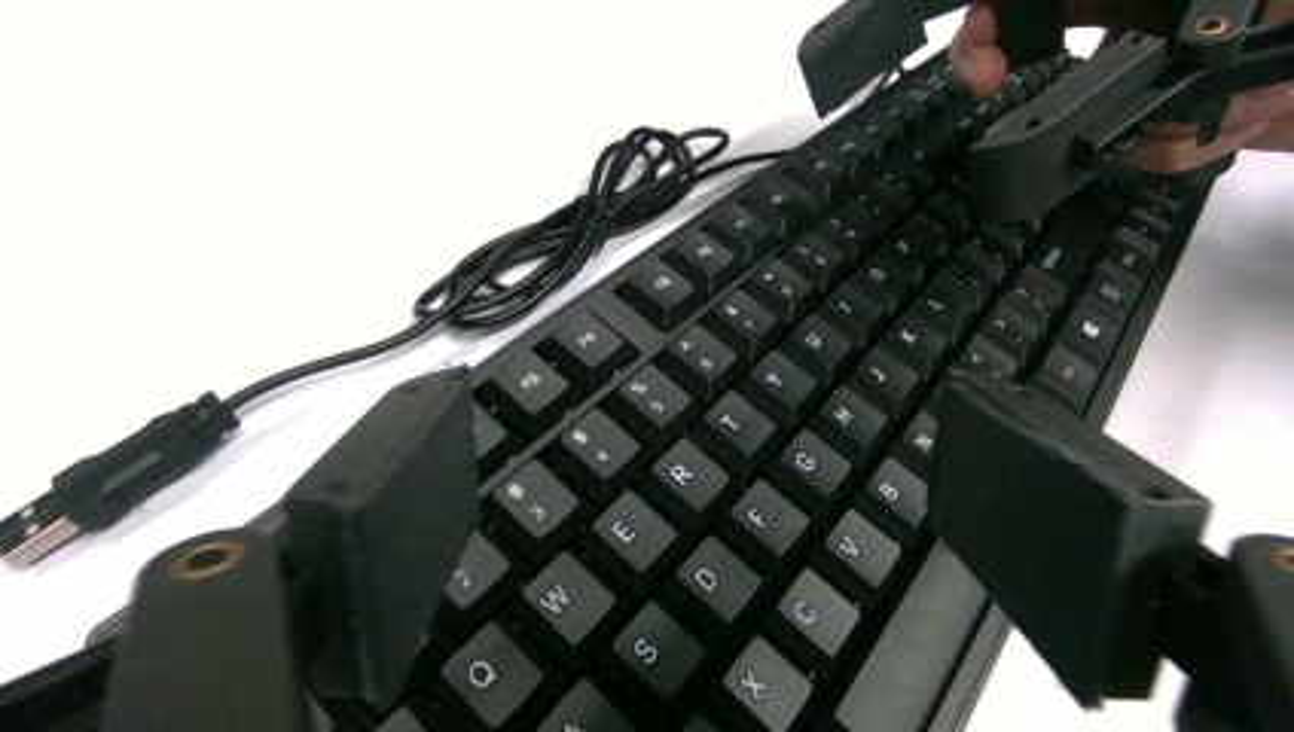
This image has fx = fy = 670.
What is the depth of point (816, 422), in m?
0.17
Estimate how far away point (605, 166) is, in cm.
23.3
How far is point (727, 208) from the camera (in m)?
0.20
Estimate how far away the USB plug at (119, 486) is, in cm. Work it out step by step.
Real size ≈ 1.3 cm
Endpoints: (98, 455), (132, 506)
Apparent size = √((132 − 98)² + (506 − 455)²) = 61 px
Depth = focal length × real size / apparent size = 670 × 1.3 / 61 = 14.3 cm
